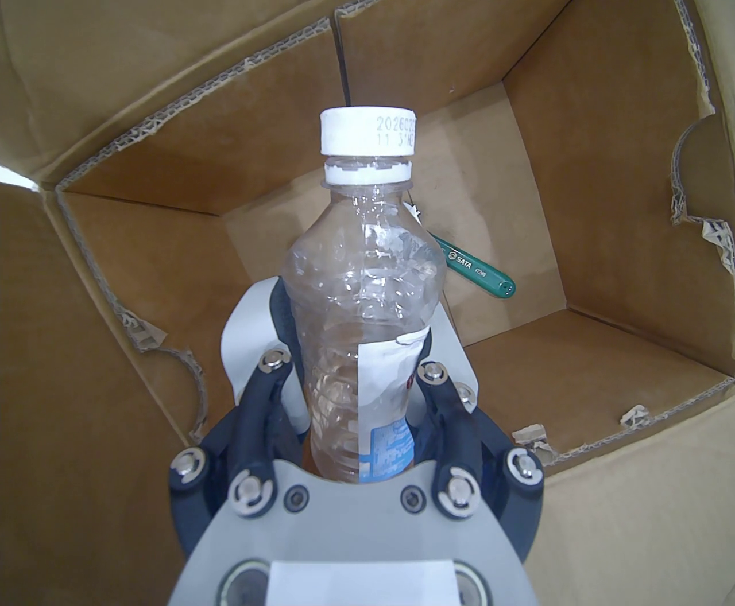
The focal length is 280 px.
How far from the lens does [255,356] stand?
0.095 metres

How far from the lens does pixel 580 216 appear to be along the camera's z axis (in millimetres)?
221

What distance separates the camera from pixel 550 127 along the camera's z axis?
21.4cm

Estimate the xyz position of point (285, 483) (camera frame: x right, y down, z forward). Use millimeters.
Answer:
(-17, 42, 63)

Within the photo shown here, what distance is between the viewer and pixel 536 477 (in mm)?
67

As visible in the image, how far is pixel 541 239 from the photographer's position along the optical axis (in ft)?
0.891

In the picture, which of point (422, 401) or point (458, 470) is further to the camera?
point (422, 401)

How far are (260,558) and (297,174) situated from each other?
27.4cm

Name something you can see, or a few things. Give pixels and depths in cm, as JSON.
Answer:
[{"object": "box", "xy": [603, 201], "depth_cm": 19.3}]

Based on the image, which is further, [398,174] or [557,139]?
[557,139]

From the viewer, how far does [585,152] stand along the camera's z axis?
0.192 metres

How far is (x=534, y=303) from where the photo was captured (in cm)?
28.1

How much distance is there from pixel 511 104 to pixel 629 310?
0.687ft

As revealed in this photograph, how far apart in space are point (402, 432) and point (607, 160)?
0.226 metres

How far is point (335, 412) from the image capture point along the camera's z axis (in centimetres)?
11.4

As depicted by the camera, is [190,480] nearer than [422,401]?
Yes

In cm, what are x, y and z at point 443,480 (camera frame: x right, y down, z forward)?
(2.0, 4.1, 6.3)

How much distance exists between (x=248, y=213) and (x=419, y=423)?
0.262 metres
